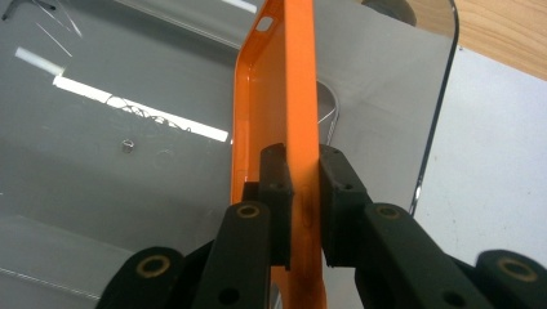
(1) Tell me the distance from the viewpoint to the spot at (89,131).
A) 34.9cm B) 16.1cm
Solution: B)
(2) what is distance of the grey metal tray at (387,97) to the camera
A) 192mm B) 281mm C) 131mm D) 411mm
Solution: A)
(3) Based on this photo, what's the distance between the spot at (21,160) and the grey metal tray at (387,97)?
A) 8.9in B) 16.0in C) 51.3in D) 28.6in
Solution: A)
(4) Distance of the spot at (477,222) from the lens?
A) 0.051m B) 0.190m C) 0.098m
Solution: B)
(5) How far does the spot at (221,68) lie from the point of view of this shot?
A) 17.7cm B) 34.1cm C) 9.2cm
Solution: A)
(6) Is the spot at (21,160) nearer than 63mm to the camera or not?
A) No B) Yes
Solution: A)
